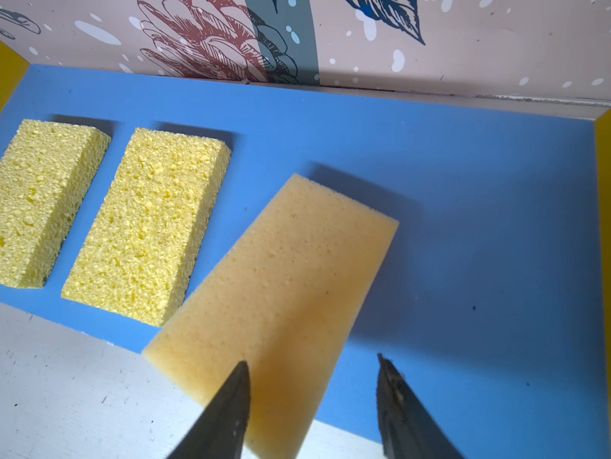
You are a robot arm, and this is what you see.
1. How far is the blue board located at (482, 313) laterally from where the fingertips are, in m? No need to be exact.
Maybe 0.09 metres to the right.
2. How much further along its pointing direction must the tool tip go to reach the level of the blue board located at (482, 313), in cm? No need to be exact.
5 centimetres in the pointing direction.
